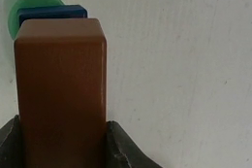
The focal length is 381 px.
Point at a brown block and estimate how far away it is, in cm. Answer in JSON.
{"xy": [60, 89], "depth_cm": 12.4}
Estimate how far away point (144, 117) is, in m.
0.277
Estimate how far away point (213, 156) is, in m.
0.304
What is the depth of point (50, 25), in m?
0.132
